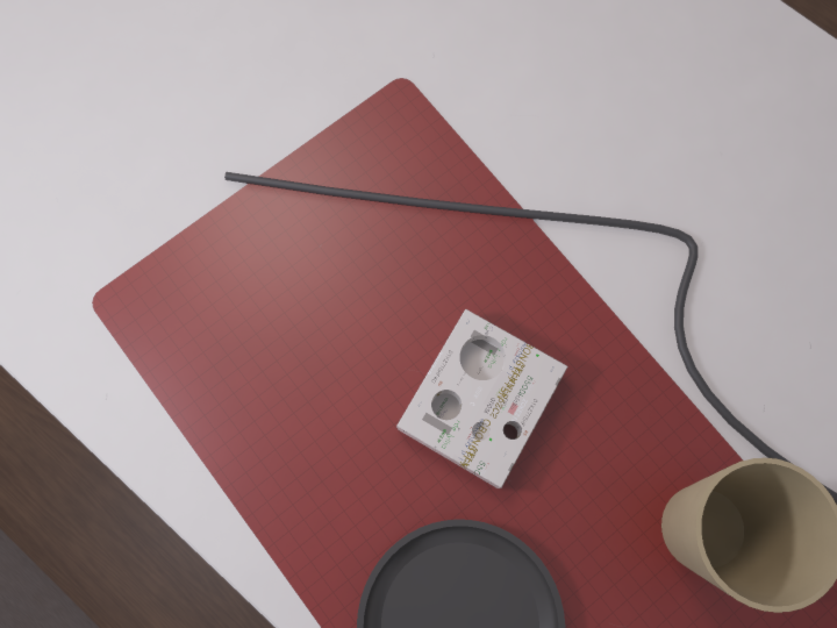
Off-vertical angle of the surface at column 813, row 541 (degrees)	7°
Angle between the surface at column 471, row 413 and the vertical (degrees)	90°
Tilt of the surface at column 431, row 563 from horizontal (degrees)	0°
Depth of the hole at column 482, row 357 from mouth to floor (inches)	0.6 in
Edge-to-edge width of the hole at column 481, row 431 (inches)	0.5 in
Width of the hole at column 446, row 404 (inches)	0.8 in
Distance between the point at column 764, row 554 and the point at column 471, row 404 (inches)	8.4 in
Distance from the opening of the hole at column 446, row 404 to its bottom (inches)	0.8 in
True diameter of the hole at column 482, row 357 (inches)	1.3 in
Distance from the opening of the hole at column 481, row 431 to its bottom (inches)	0.2 in
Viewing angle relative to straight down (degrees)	14°
